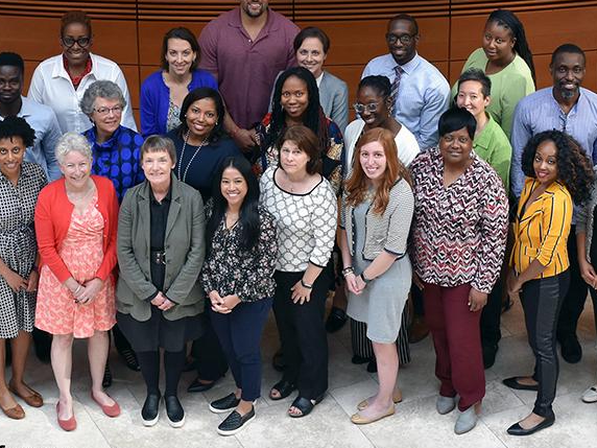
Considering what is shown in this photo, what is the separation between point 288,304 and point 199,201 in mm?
783

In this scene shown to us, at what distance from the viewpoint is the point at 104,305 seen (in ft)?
21.8

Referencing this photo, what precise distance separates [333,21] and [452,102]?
2577 mm

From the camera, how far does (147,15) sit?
9.56 m

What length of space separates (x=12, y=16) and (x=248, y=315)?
4.06 m

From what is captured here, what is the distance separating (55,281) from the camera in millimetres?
6535

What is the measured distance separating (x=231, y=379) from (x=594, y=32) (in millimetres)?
4439

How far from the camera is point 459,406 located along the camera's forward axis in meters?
6.83

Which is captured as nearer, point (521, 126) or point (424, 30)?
point (521, 126)

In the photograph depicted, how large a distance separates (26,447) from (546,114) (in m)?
3.27

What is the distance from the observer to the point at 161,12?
376 inches

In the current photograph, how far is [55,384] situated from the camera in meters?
7.20

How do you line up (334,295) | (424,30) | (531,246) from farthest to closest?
(424,30)
(334,295)
(531,246)

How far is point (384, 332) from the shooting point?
6646 millimetres

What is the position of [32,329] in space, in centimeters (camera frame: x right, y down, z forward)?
(-140, 56, 681)

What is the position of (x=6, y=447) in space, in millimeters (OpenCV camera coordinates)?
(-1483, 1136, 6572)

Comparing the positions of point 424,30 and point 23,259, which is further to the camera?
point 424,30

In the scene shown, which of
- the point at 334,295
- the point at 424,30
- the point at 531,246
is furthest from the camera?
the point at 424,30

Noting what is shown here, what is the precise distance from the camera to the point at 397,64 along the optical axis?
293 inches

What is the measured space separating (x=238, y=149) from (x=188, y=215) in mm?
609

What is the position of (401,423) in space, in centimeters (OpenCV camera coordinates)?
(54, 104, 685)

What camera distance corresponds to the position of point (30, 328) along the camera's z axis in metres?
6.74

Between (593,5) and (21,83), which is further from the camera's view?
(593,5)
